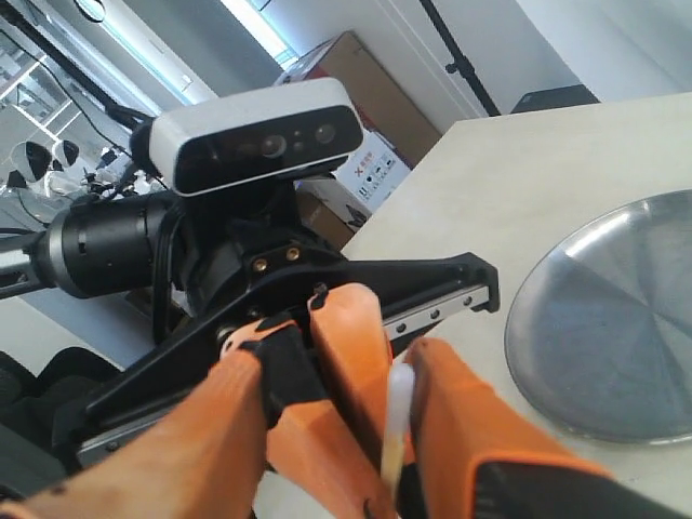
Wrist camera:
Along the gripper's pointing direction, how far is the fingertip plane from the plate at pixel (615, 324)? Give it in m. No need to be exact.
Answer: ~0.32m
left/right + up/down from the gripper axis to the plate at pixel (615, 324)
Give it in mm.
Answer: right 247mm; down 170mm
